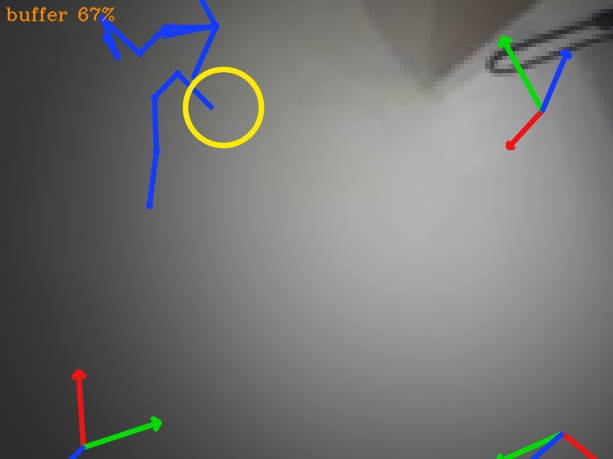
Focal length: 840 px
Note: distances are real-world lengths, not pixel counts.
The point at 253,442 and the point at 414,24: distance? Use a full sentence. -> The distance separating the point at 253,442 and the point at 414,24 is roughly 37.8 centimetres.
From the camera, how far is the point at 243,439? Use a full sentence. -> From where the picture was taken, the point at 243,439 is about 66.1 centimetres away.
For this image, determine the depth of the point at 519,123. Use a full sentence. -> The point at 519,123 has a depth from the camera of 75.8 centimetres.
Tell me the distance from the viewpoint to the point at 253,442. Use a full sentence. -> The range from the camera to the point at 253,442 is 66.3 centimetres.
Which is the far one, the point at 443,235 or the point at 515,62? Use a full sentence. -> Measured from the camera, the farther of the point at 443,235 and the point at 515,62 is the point at 443,235.
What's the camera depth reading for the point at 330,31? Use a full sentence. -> The camera is separated from the point at 330,31 by 72.2 centimetres.
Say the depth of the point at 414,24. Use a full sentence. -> The distance between the lens and the point at 414,24 is 74.3 centimetres.
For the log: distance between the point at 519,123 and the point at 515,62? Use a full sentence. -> The actual distance between the point at 519,123 and the point at 515,62 is close to 13.5 centimetres.
